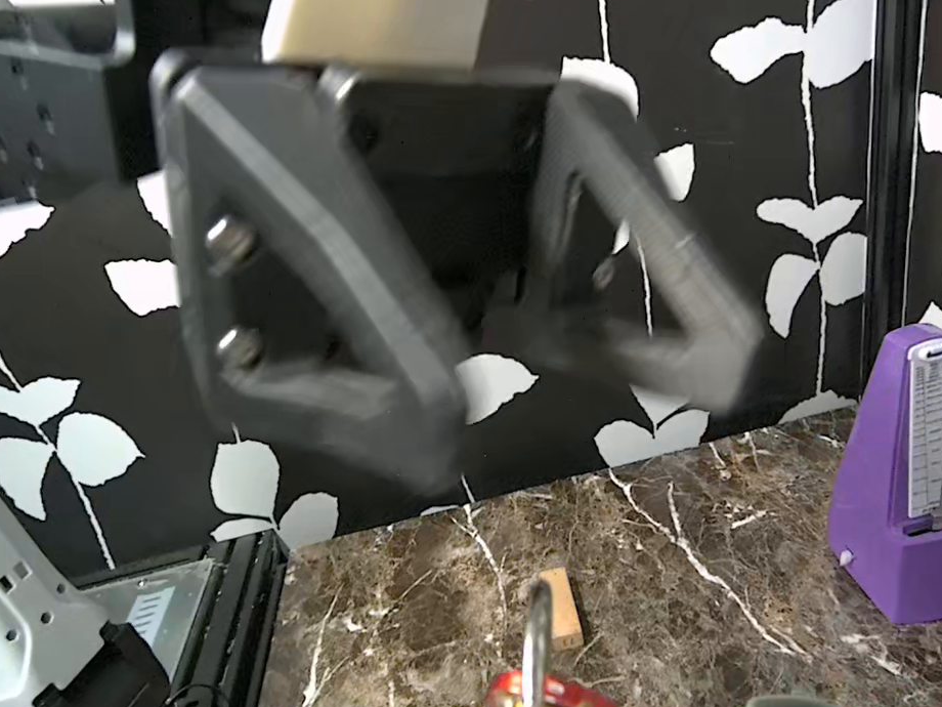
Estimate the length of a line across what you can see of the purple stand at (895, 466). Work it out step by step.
True size ≈ 17.8 cm
Opposite edges: (871, 372), (934, 620)
Size in pixels = √((934 − 871)² + (620 − 372)²) = 256 px
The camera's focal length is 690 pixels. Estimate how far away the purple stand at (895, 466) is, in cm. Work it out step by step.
Distance from the camera = focal length × true size ÷ size in pixels = 690 × 17.8 ÷ 256 = 48.0 cm
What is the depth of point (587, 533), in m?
0.67
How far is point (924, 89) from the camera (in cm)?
66.0
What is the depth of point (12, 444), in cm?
69.5
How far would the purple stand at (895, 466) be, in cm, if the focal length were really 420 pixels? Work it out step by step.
Distance from the camera = focal length × true size ÷ size in pixels = 420 × 17.8 ÷ 256 = 29.2 cm
